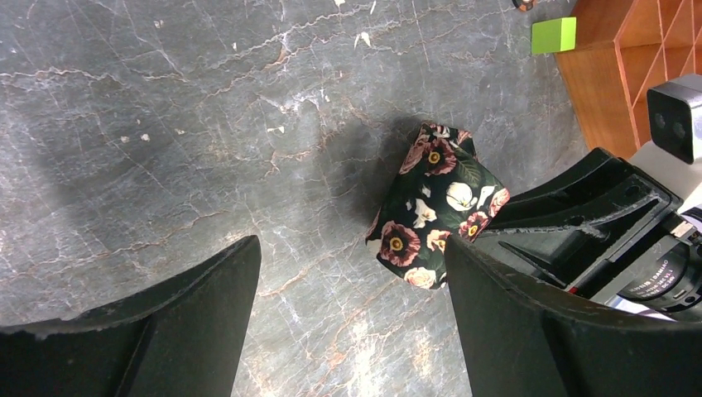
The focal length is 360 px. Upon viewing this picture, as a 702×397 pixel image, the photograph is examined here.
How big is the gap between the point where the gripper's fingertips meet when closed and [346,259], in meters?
0.076

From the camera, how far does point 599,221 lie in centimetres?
20.5

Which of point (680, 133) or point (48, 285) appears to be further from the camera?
point (680, 133)

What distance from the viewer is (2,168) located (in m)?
0.122

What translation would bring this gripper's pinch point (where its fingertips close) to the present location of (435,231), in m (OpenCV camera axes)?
(0.042, -0.003, 0.033)

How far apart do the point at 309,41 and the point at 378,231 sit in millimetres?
104

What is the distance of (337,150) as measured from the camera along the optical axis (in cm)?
20.2

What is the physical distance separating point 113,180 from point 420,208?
136 millimetres

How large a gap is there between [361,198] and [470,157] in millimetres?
69

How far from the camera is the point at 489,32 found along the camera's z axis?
0.263 meters

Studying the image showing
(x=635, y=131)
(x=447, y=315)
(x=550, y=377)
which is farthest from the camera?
(x=635, y=131)

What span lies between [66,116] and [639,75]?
45.0 centimetres

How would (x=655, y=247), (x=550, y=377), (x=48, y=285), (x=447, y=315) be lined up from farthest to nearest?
(x=447, y=315) > (x=655, y=247) > (x=48, y=285) > (x=550, y=377)

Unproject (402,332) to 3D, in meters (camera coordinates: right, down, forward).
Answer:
(0.035, 0.100, 0.269)

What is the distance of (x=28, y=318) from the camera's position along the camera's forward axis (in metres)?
0.134

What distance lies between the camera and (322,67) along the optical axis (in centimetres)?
18.7

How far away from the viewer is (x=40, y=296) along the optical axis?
134 millimetres

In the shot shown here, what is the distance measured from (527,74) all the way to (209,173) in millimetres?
274

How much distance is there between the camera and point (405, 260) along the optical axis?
0.185m

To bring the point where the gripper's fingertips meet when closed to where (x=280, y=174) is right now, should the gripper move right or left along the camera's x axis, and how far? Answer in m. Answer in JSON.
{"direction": "left", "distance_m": 0.037}

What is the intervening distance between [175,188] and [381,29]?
0.141 meters

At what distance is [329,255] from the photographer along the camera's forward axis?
21.4 centimetres

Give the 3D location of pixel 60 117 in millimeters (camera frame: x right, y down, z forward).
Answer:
(-107, -30, 128)

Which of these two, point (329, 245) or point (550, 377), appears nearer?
point (550, 377)

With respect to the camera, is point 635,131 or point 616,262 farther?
point 635,131

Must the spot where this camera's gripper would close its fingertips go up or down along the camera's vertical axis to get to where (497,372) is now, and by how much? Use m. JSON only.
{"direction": "down", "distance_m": 0.028}

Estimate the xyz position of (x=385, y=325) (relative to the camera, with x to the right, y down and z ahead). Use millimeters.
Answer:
(21, 90, 256)
